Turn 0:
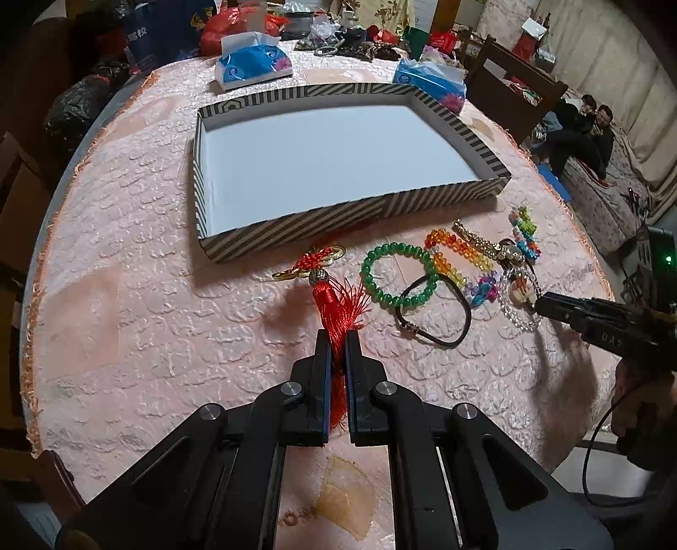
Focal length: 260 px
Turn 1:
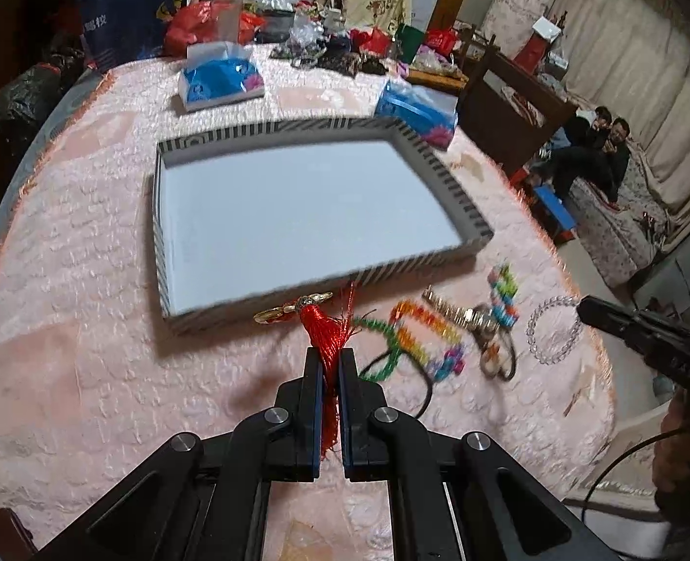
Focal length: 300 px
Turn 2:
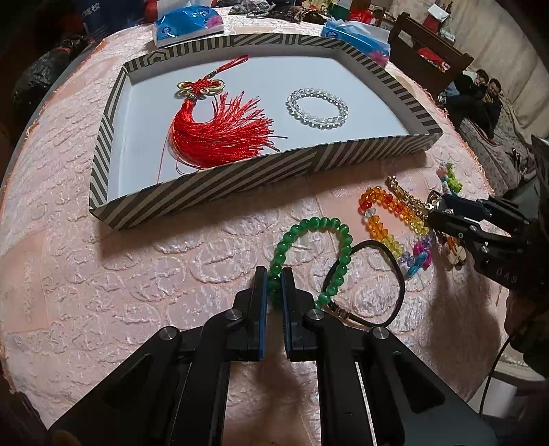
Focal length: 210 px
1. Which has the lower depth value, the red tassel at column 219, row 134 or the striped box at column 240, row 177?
striped box
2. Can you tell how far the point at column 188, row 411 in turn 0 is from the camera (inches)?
5.7
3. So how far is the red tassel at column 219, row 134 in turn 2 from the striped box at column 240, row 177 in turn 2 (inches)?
2.4
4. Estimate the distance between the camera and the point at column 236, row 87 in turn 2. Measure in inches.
7.5
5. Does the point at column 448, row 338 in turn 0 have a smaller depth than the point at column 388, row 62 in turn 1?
Yes.
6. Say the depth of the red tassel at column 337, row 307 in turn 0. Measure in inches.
5.2
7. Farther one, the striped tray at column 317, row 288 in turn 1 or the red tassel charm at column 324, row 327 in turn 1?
striped tray
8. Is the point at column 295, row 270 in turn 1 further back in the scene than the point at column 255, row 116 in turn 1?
No.
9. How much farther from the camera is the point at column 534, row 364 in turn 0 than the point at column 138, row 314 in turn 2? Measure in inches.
2.9
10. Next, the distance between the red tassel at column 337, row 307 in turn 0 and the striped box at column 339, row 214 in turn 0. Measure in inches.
3.6
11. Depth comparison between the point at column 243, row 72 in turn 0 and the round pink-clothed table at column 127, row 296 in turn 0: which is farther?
point at column 243, row 72 in turn 0
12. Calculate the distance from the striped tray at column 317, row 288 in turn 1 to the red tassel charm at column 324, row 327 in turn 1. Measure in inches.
4.0
